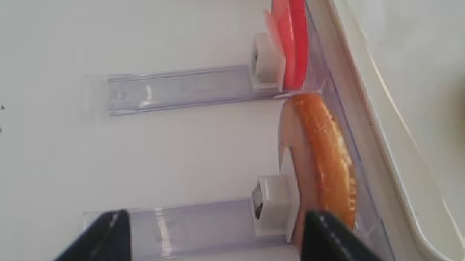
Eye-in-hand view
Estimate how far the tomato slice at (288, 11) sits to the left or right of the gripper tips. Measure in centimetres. right 5.0cm
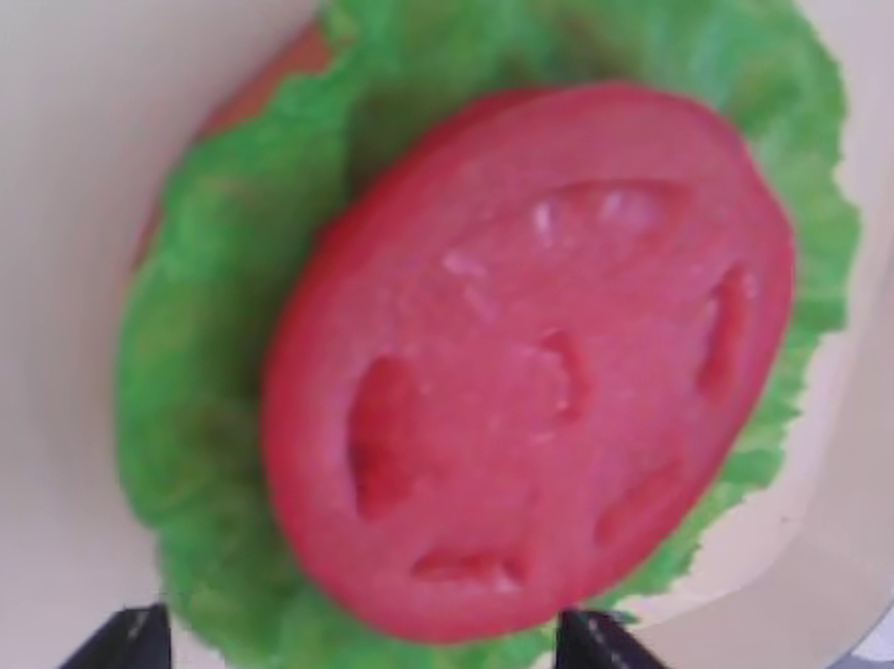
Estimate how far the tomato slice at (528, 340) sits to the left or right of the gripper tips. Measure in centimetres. right 2.0cm
